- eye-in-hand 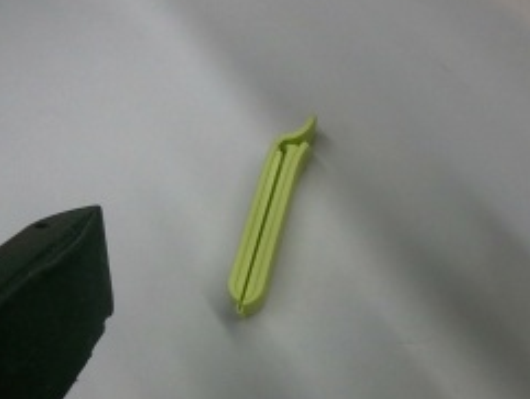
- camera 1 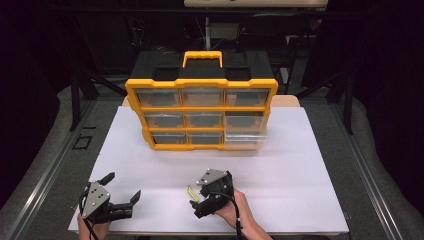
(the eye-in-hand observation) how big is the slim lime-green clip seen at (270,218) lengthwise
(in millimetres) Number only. 59
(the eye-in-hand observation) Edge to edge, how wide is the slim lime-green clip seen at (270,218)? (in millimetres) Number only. 11
